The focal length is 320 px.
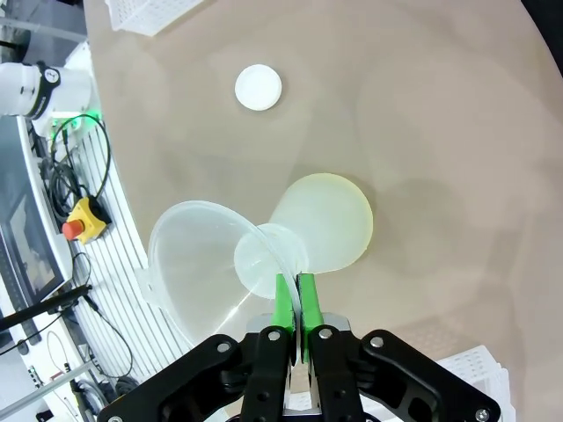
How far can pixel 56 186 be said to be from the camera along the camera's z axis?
2.236 feet

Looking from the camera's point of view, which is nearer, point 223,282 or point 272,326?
point 272,326

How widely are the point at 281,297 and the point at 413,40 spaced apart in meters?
0.311

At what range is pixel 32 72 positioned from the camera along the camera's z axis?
1.504 ft

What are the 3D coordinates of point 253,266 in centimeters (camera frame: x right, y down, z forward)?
(-1.7, 3.0, 18.3)

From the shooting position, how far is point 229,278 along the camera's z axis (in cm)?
18.1

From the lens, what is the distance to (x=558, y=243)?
0.266 metres

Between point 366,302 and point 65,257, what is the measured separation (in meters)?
0.719

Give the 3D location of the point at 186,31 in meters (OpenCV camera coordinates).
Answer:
(-0.134, -0.253, 0.374)

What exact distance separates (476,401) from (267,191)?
31.9cm

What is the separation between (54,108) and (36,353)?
880 millimetres

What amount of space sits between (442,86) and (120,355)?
0.875m

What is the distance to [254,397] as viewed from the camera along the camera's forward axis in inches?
2.99

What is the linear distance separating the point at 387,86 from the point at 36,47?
9.412 ft

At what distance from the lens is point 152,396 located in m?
0.076

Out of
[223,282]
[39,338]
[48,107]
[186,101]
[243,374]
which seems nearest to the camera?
[243,374]

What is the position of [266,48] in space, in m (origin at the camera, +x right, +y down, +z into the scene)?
(-0.021, -0.198, 0.344)

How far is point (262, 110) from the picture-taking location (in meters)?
0.350

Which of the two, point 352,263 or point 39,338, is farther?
point 39,338

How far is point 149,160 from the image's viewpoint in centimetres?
41.7

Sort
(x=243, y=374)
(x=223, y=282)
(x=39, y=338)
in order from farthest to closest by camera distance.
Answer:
(x=39, y=338), (x=223, y=282), (x=243, y=374)

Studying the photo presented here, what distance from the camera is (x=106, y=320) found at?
2.292ft

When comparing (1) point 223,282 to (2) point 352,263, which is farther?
(2) point 352,263
